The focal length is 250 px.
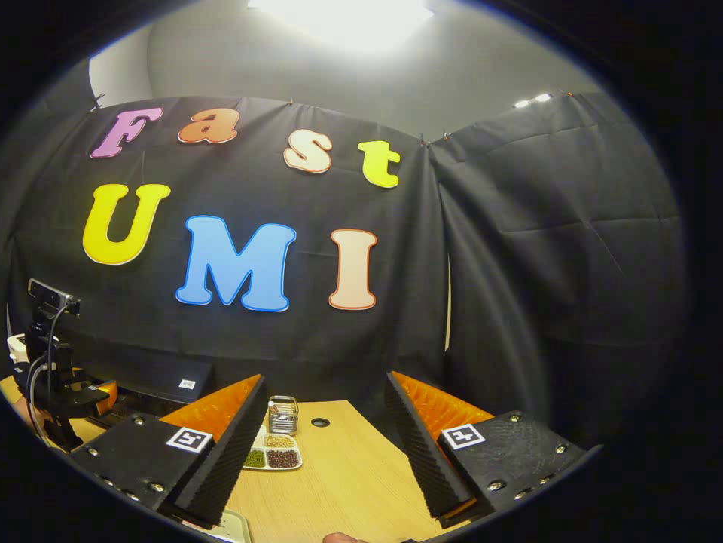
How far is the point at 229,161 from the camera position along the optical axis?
24.87 inches

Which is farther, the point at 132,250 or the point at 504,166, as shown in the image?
the point at 504,166

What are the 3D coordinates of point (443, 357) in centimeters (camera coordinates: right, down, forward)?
(33.7, 37.4, 85.9)

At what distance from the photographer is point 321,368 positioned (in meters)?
0.715

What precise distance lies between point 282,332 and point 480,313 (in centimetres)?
65.4

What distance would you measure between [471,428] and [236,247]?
70.8 cm

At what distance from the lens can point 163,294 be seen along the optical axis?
1.702ft

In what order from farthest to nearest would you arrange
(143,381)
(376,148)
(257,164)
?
(376,148), (257,164), (143,381)

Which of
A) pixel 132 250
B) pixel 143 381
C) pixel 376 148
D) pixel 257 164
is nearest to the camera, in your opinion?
pixel 143 381

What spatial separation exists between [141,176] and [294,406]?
94.9 cm

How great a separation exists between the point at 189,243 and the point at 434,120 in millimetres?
1475

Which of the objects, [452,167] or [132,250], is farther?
[452,167]

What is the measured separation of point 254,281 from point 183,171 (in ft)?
1.617

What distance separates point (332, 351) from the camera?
2.414 feet

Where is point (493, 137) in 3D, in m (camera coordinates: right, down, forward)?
(0.576, -0.616, 0.738)

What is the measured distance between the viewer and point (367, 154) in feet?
2.869

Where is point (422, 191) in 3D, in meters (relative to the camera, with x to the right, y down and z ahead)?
(0.266, -0.377, 0.950)

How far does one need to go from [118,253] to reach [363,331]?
34.33 inches

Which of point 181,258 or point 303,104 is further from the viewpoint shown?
point 303,104

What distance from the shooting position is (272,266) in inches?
26.42

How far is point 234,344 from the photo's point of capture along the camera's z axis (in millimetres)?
602

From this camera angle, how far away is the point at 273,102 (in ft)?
2.351

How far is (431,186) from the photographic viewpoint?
0.971 metres
